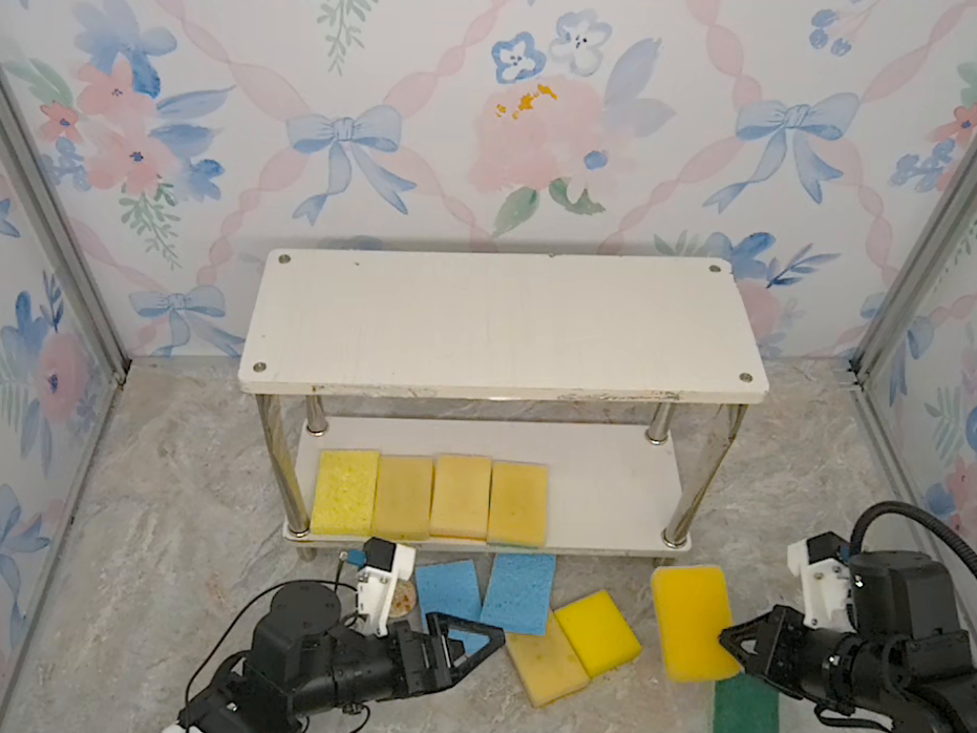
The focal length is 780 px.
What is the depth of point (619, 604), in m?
0.970
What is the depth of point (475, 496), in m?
0.976
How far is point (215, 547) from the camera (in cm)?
102.4
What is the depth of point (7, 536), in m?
0.973
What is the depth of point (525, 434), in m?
1.059
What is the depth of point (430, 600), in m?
0.960
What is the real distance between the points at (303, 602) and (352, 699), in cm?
11.1
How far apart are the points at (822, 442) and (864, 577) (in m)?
0.602
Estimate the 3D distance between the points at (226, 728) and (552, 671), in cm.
41.9
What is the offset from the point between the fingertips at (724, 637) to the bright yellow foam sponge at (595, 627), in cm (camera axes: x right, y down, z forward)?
-9.5, 2.8, 16.5
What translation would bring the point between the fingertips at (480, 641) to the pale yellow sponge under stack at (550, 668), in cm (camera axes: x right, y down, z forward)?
8.7, 6.7, 14.3
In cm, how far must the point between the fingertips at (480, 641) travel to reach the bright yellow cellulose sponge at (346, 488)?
30.8
